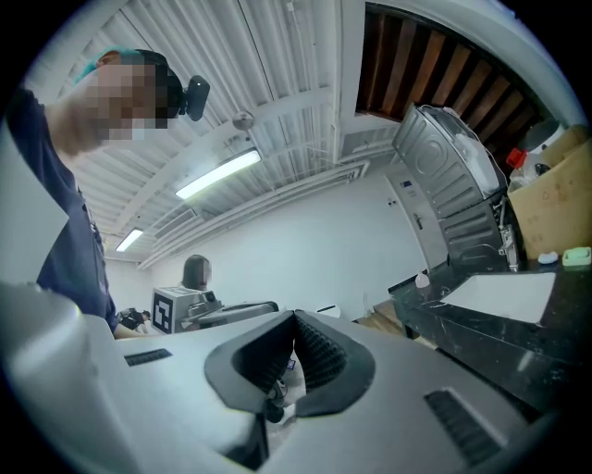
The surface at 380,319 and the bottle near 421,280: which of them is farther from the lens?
the surface at 380,319

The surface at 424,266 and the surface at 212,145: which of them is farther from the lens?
the surface at 424,266

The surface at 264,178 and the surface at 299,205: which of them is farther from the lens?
the surface at 299,205

